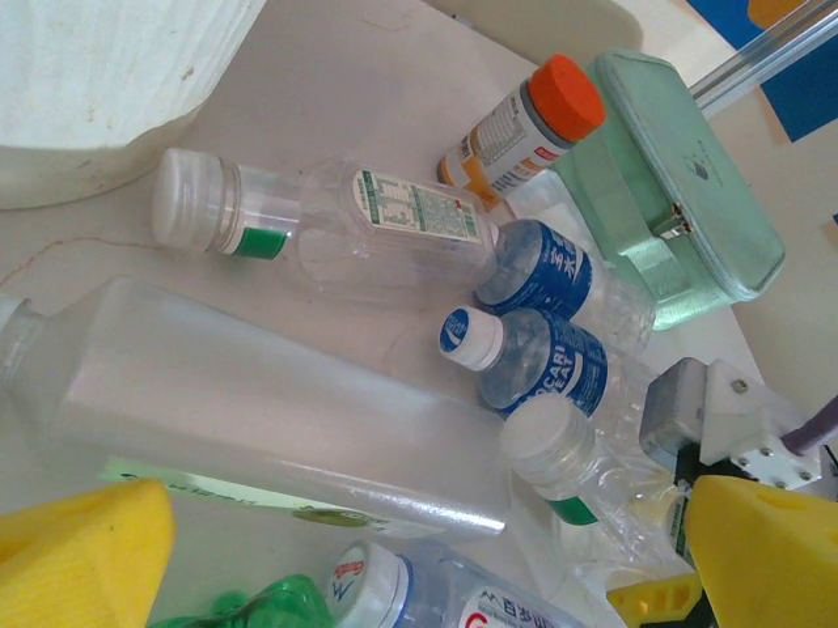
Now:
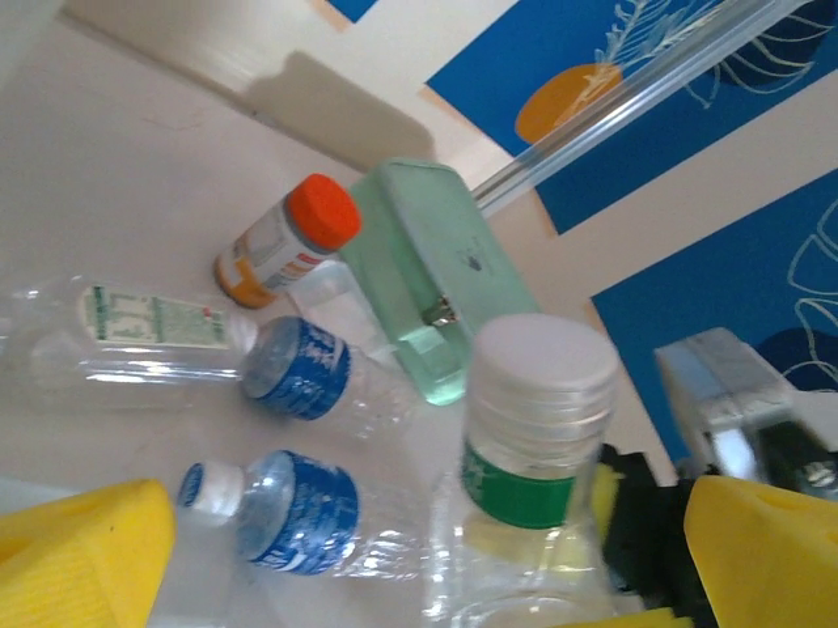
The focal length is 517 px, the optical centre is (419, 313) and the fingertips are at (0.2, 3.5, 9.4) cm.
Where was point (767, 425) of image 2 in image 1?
out of view
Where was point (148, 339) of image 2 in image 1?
[413, 226]
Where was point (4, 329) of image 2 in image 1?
[296, 212]
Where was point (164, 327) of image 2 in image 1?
[425, 216]
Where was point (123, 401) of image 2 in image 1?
[381, 294]
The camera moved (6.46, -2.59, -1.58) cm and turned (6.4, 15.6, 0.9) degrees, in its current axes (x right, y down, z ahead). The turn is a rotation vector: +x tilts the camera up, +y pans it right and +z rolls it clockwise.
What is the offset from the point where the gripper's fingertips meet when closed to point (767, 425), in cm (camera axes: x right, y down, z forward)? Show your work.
Same point in image 1: out of view, so can't triangulate
Estimated depth ≈ 13.4 cm
Right of the camera ≈ 9.2 cm
Down from the camera ≈ 3.0 cm
Offset = (right, down, depth) - fingertips = (9.2, 3.0, 13.4) - (0.2, 3.5, 9.4) = (9.0, -0.5, 4.0) cm
Would closing now pinch that exact spot? no
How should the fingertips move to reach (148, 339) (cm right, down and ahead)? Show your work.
Same point in image 1: (413, 226)
Lens distortion: small
Without the rotation = (413, 226) rotated by (-6.4, -15.6, -0.9) degrees = (268, 284)
Shift in x = 268 - 148 = 120 px
Pixels from centre = 268 - 419 = -151 px
Depth = (focal length × move right - pixels from centre × move ahead) / shift = (517 × 6.46 - (-151) × (-1.58)) / 120 = (3339.82 - 238.58) / 120 = 3101.24 / 120 = 25.8 cm
Right of the camera ≈ -13.7 cm
Down from the camera ≈ 1.3 cm
Offset = (right, down, depth) - fingertips = (-13.7, 1.3, 25.8) - (0.2, 3.5, 9.4) = (-13.9, -2.2, 16.4) cm
Would closing now pinch that exact spot? no
